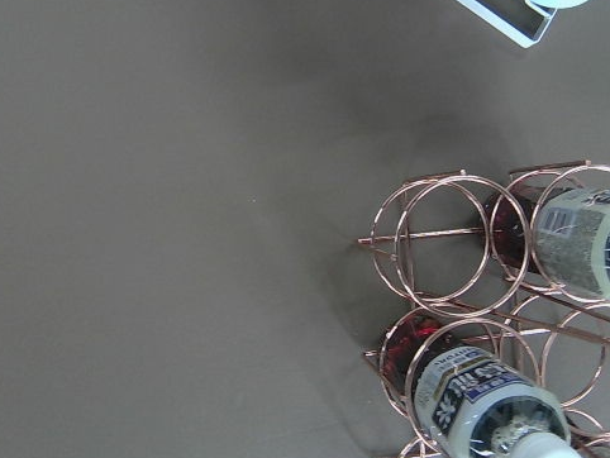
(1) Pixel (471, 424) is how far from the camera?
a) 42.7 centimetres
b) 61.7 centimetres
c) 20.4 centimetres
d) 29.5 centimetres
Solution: d) 29.5 centimetres
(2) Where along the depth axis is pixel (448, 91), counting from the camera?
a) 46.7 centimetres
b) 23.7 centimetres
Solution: a) 46.7 centimetres
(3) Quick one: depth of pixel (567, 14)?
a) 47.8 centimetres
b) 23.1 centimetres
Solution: a) 47.8 centimetres
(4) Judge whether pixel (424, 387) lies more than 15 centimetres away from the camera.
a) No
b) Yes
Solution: b) Yes
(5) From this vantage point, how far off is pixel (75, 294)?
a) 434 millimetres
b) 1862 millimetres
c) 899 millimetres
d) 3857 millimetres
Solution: a) 434 millimetres
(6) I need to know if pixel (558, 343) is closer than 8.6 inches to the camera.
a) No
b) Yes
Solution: a) No
